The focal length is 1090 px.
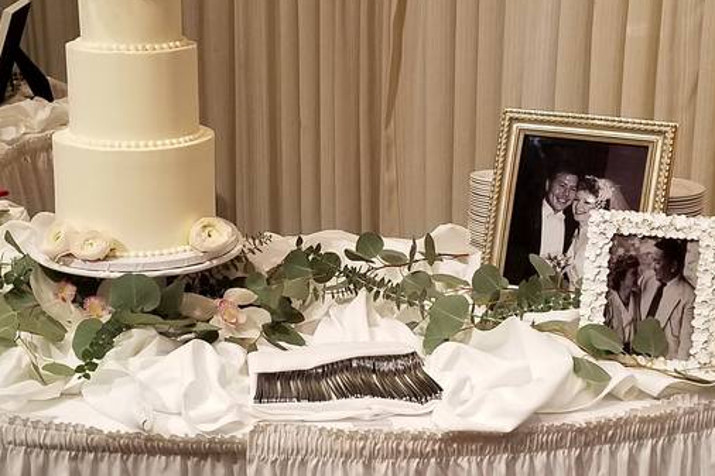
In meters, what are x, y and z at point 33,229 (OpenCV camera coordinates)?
(-0.63, -0.02, 2.07)

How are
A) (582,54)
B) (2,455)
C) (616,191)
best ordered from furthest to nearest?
(582,54)
(616,191)
(2,455)

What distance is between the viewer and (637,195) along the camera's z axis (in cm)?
184

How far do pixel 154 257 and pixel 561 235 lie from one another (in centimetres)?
69

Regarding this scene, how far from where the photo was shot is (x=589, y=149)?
1862mm

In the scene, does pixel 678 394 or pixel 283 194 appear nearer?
pixel 678 394

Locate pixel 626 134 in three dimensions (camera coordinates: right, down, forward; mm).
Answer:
(443, -171, 1835)

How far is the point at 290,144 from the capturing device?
165 inches

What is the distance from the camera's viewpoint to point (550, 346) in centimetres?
158

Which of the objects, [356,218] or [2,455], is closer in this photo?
[2,455]

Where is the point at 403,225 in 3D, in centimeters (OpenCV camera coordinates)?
(16, -5, 392)

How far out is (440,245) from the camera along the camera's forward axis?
2.16 m

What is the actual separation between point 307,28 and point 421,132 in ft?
2.03

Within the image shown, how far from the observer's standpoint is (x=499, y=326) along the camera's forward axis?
5.44ft

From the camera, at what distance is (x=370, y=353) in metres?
1.66

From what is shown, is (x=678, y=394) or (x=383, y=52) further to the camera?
(x=383, y=52)

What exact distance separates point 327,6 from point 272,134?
62cm

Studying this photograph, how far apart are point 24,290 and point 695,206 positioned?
1.18m

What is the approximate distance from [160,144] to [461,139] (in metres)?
2.03

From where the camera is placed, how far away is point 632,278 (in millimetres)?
1660

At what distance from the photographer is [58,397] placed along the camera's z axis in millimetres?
1556

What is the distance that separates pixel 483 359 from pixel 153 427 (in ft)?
1.58

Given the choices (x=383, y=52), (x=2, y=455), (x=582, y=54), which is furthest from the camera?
(x=383, y=52)
